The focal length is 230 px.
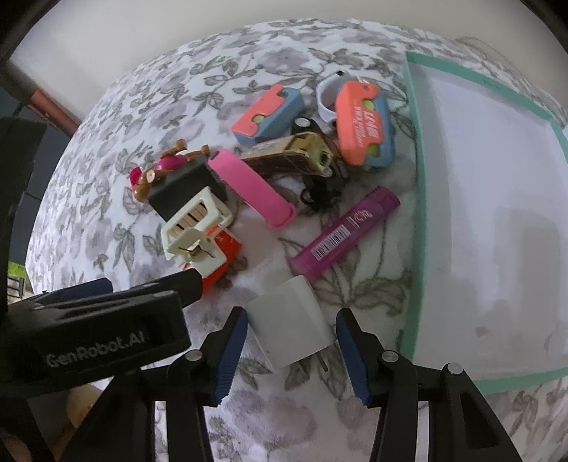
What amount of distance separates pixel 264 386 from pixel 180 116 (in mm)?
306

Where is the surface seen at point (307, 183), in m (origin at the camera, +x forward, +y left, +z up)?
(0.153, -0.016, 0.032)

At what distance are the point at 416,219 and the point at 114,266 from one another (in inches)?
11.29

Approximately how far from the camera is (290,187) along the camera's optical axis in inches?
6.74

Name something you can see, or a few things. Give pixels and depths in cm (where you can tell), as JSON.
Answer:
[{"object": "white plug charger", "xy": [289, 318], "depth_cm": 11.3}, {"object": "purple marker", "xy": [344, 232], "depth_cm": 13.9}, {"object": "pink band", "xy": [251, 187]}, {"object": "gold toy bus", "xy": [293, 158], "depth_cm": 12.4}, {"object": "white ring", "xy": [328, 91]}]

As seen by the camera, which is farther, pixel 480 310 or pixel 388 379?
pixel 480 310

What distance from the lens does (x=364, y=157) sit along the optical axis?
14.3 centimetres

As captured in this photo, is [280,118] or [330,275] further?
[280,118]

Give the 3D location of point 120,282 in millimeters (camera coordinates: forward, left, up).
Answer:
(187, 169, -48)

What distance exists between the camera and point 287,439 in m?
0.109

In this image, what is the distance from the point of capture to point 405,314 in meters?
0.122

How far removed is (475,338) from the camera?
0.329ft

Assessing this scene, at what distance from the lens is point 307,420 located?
4.41 inches

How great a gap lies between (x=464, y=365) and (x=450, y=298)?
5.1 cm

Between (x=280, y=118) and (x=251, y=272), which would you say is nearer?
(x=251, y=272)

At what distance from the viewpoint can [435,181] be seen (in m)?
0.141

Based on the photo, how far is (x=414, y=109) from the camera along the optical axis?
0.462 ft

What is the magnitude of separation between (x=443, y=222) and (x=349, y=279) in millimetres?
80
